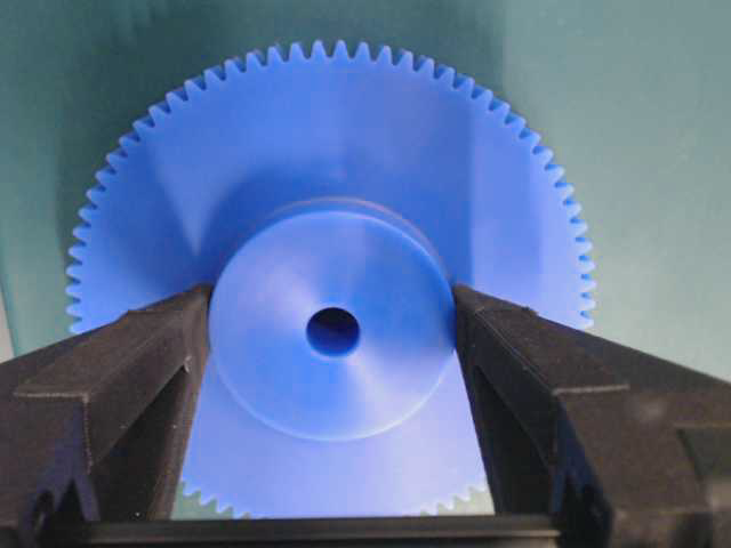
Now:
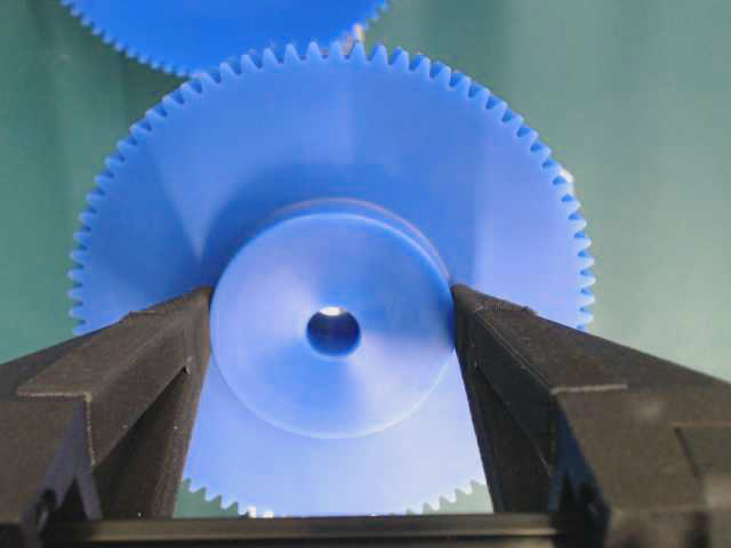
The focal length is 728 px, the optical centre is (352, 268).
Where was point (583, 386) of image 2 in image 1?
on the gripper
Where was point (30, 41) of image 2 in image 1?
out of view
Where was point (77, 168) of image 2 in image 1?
out of view
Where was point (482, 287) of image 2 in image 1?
moved
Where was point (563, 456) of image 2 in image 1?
on the gripper
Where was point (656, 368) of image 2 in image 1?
on the gripper
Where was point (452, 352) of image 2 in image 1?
moved
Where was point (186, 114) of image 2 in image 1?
moved
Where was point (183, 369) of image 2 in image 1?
on the gripper
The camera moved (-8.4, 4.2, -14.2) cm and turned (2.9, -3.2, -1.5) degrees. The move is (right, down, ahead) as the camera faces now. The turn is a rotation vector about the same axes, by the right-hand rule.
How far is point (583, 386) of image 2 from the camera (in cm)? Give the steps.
Same point in image 1: it moves with the camera, so can't triangulate
Depth ≈ 9.7 cm
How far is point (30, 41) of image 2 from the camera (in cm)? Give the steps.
Same point in image 1: out of view, so can't triangulate
Depth ≈ 31.7 cm
